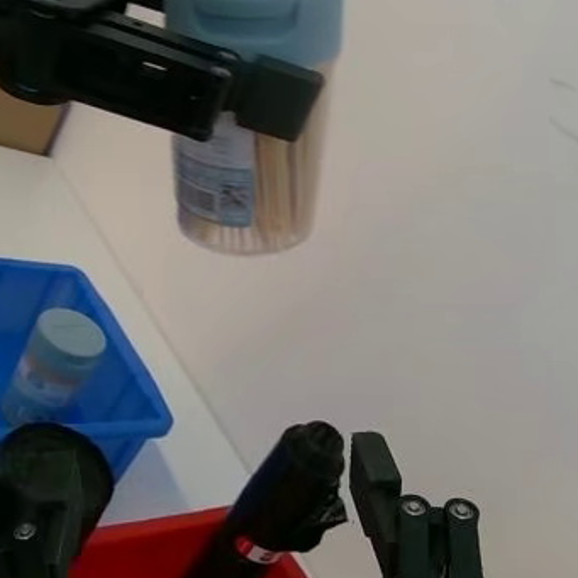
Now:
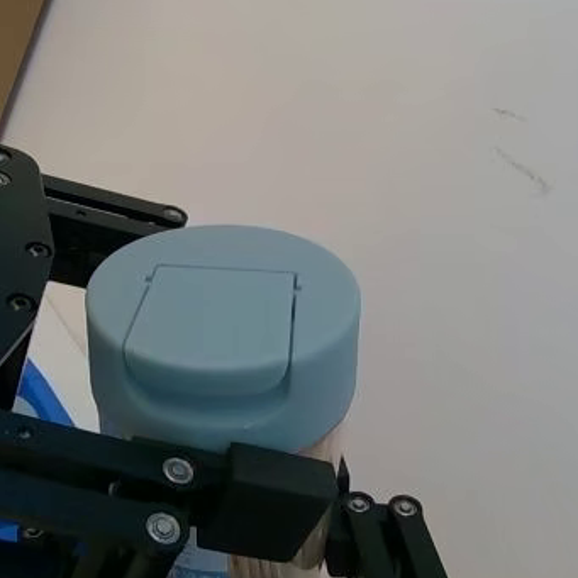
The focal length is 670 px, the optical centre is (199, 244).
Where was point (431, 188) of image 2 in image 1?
[483, 150]
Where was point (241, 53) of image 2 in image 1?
hidden
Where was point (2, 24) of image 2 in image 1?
out of view
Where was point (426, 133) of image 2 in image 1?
[482, 98]
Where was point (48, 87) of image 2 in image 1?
hidden
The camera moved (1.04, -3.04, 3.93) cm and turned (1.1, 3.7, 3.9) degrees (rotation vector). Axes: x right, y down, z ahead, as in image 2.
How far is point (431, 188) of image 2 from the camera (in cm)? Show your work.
Match in image 1: (483, 150)
Lens distortion: small
Without the rotation = (483, 150) rotated by (-1.1, -3.7, -3.9) degrees = (426, 148)
Disparity in y = 148 − 188 = -40 px
Pixels from centre = 148 − 244 = -96 px
Depth = (focal length × move down − pixels from centre × move ahead) / disparity = (670 × (-3.04) − (-96) × 3.93) / (-40) = (-2036.8 − (-377.28)) / (-40) = -1659.52 / (-40) = 41.5 cm
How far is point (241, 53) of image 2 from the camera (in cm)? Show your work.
Match in image 1: hidden, so can't triangulate
Depth ≈ 53.7 cm
